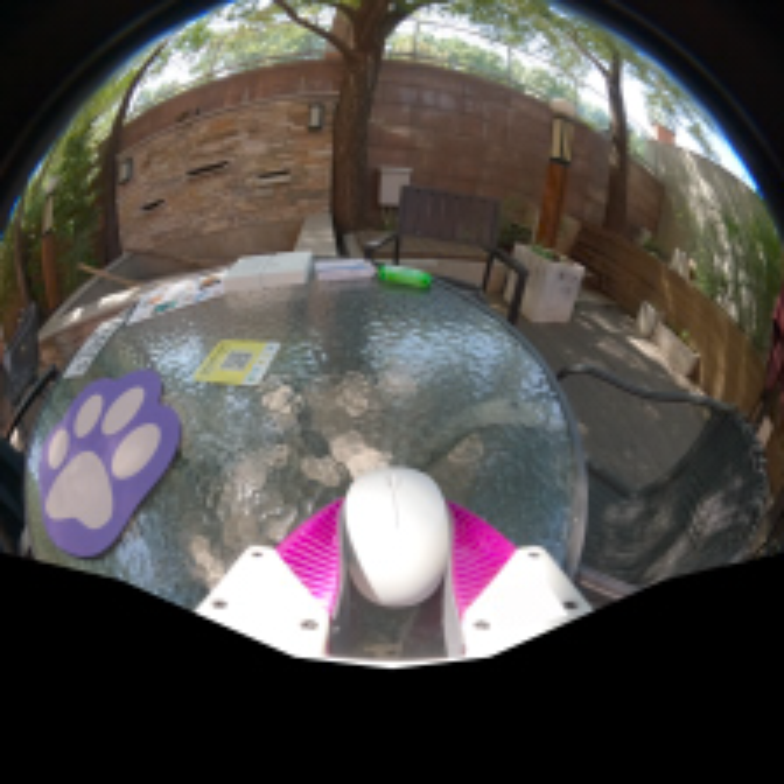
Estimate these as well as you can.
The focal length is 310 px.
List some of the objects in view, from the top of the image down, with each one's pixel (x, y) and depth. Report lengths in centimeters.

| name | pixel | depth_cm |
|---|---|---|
| white electrical box | [390, 180] | 260.2 |
| black patio chair | [474, 222] | 123.7 |
| white box | [285, 267] | 48.3 |
| green bottle | [411, 278] | 50.1 |
| white box | [551, 288] | 192.5 |
| white planter | [645, 323] | 227.0 |
| yellow QR code card | [236, 362] | 32.1 |

